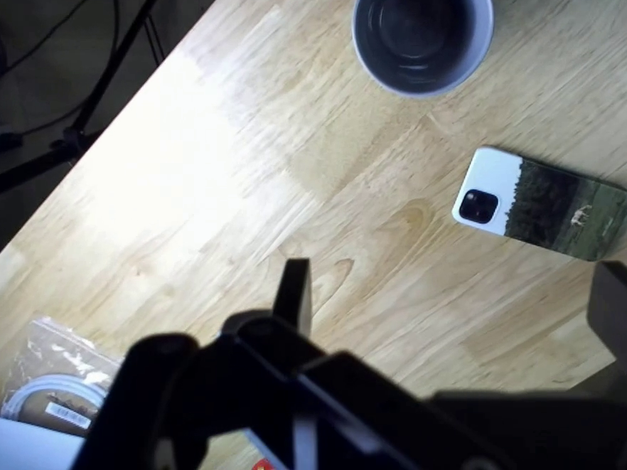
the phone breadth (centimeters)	7.3
